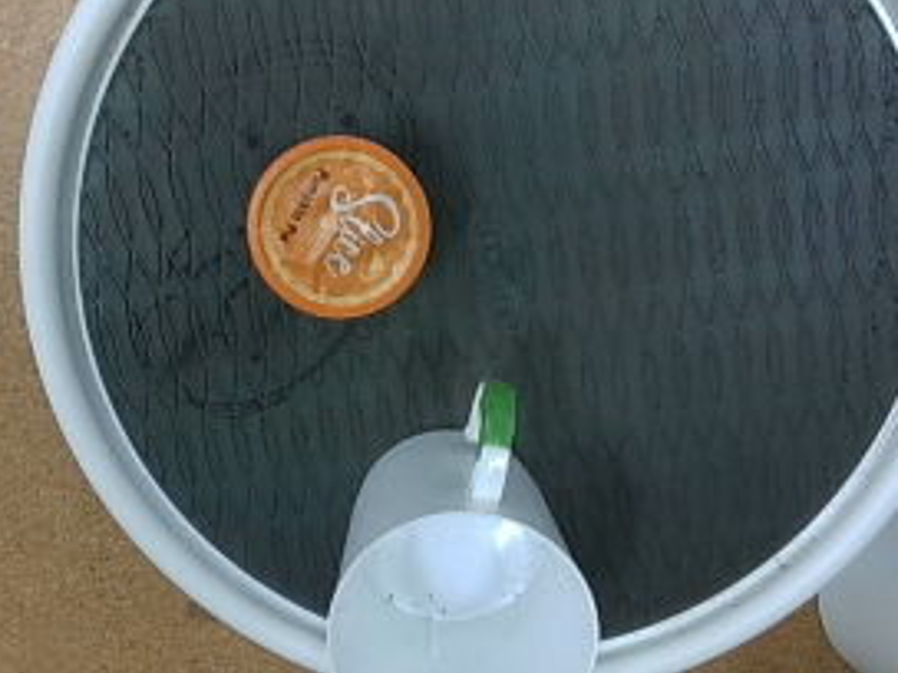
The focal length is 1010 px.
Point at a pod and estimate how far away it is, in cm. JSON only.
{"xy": [338, 222], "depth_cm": 28.0}
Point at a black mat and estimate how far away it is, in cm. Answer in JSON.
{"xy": [635, 192], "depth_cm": 31.8}
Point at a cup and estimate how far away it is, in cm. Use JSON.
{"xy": [453, 638], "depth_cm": 33.3}
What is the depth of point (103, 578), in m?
0.556
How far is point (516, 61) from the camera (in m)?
0.308
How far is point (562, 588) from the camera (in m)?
0.298
